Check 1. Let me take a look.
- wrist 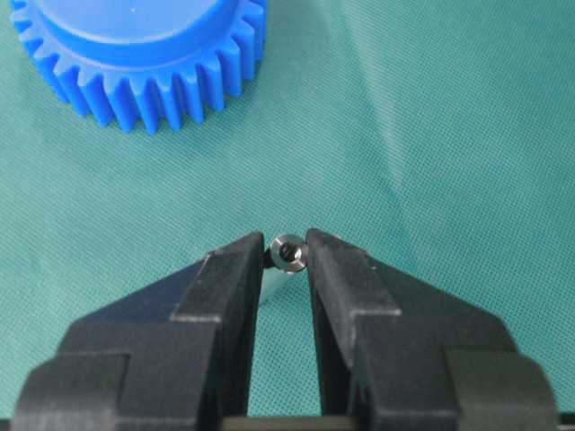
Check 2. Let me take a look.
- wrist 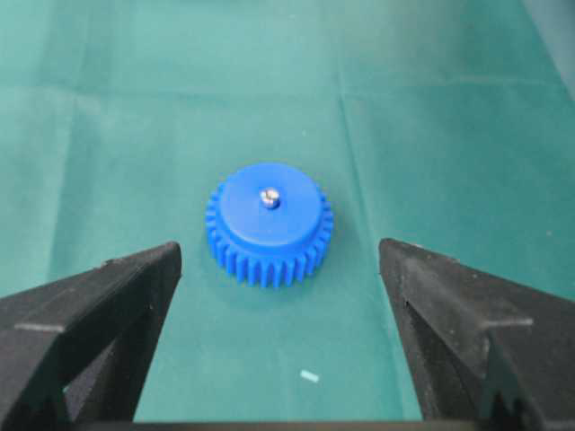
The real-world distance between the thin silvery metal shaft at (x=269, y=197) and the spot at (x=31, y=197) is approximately 182 mm.
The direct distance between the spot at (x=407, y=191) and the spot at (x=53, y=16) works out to 368 mm.
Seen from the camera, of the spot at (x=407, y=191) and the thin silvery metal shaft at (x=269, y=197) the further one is the spot at (x=407, y=191).
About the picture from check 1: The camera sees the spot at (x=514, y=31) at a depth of 233 mm.
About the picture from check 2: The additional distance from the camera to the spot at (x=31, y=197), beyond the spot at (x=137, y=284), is 312 mm.
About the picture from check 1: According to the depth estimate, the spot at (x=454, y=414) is 77 mm from the camera.
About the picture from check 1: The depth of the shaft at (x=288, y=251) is 150 mm.
